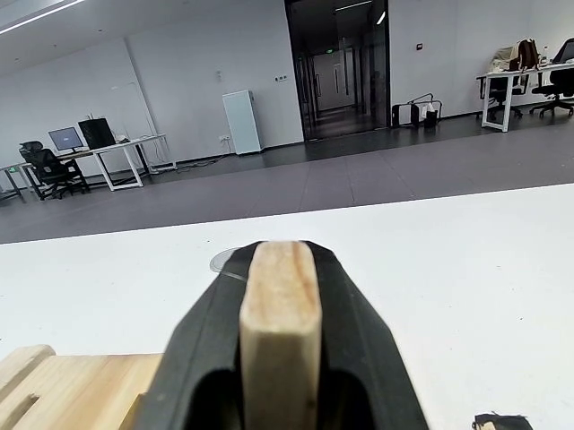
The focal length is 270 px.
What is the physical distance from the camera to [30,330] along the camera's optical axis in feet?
0.907

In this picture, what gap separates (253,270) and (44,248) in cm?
59.2

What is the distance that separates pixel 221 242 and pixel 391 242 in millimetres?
222

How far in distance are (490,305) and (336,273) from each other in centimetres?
19.9

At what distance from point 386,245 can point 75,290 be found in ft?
1.235

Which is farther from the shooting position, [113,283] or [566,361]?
[113,283]

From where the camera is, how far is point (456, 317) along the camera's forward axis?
0.201 m

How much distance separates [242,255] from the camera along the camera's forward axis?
0.080 meters

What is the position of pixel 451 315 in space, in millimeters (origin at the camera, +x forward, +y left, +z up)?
(204, -124, -64)

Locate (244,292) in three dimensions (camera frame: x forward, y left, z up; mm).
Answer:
(68, 10, -16)

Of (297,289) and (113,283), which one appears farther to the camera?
(113,283)

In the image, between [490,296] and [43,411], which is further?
[490,296]

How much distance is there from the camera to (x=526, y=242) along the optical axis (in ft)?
0.880

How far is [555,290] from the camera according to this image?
20.8 cm

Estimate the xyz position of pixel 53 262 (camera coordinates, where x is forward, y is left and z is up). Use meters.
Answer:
(0.427, 0.366, -0.051)

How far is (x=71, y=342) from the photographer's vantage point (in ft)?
0.811

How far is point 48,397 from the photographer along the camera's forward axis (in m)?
0.167

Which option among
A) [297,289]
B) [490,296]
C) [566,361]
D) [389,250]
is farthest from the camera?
[389,250]

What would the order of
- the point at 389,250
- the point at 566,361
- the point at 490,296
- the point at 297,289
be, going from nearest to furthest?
1. the point at 297,289
2. the point at 566,361
3. the point at 490,296
4. the point at 389,250

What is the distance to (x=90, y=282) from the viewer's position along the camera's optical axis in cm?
34.6

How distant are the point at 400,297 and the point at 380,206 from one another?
201 millimetres

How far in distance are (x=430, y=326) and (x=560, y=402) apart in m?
0.075

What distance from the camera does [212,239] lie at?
397 mm
